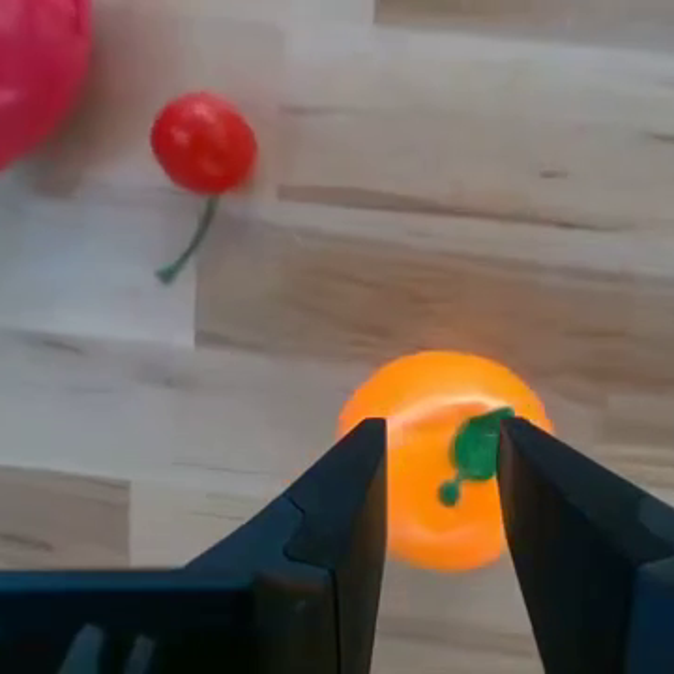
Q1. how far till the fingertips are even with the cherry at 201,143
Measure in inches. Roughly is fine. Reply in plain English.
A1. The axial distance from the jaws to the cherry at 201,143 is 2 inches.

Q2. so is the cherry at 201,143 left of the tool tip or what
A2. yes

